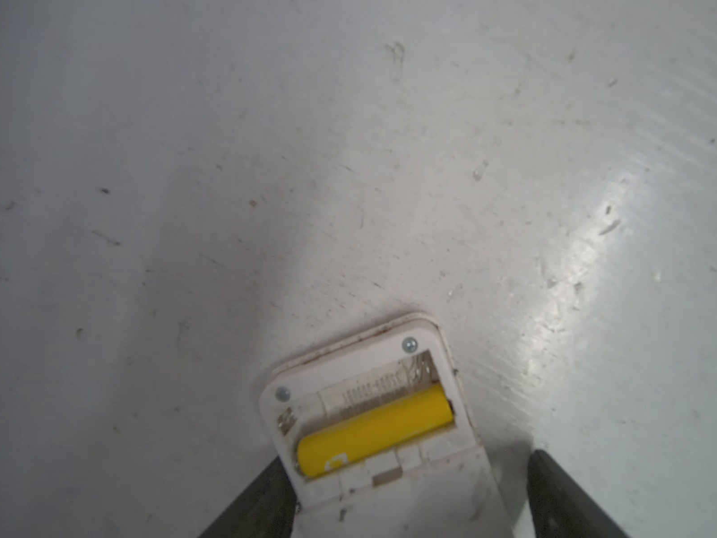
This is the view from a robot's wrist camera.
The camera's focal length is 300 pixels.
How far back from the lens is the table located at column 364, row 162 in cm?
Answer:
approx. 8.8 cm
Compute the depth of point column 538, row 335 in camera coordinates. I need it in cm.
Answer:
approx. 8.1 cm
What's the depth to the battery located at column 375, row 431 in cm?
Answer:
approx. 8.0 cm
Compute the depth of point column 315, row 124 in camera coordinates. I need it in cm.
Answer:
approx. 9.0 cm
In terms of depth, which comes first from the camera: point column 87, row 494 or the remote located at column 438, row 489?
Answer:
the remote located at column 438, row 489
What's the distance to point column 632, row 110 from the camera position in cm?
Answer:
approx. 7.4 cm
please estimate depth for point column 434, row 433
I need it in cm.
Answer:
approx. 7.9 cm
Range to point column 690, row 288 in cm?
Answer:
approx. 7.2 cm
